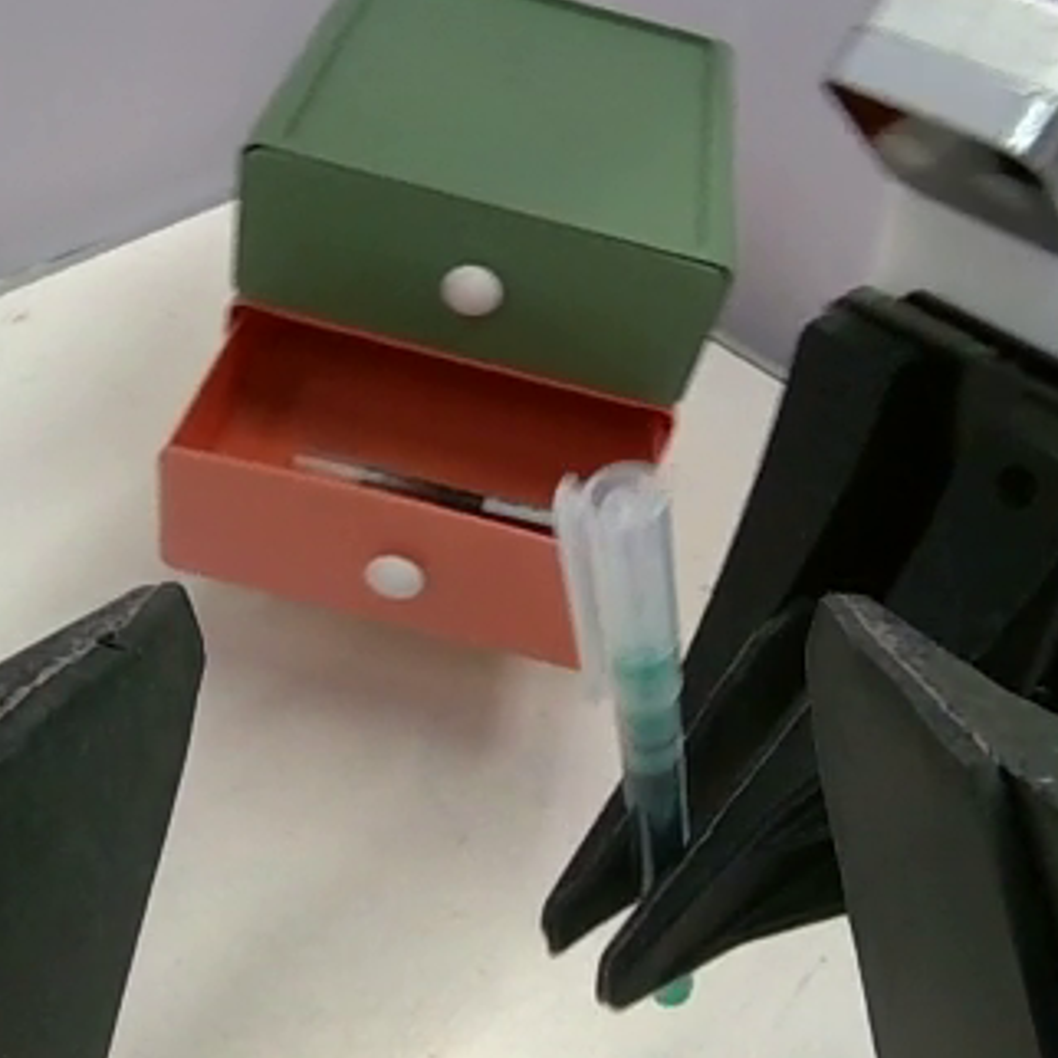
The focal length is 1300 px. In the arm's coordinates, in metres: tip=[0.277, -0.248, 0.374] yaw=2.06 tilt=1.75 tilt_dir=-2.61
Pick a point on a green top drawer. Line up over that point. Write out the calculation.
Green top drawer: pixel (484, 169)
Spot straight below the gripper: below the picture
Offset right in the picture ≈ 0.005 m
Offset up in the picture ≈ 0.347 m
Picture right, in the arm's axes = (cos(yaw), sin(yaw)) = (cos(2.06), sin(2.06)) = (-0.470, 0.883)
Picture up, in the arm's axes = (-sin(yaw), cos(yaw)) = (-0.883, -0.470)
Move = offset right · picture right + offset up · picture up = 0.005 · (-0.470, 0.883) + 0.347 · (-0.883, -0.470) = (-0.309, -0.159) m
New position = tip + move = (0.277, -0.248) + (-0.309, -0.159) = (-0.032, -0.407) m
Length of the move = √((-0.309)² + (-0.159)²) = 0.348 m
Lined up before moving (within 0.02 m)? 0.348 ≥ 0.02, so no
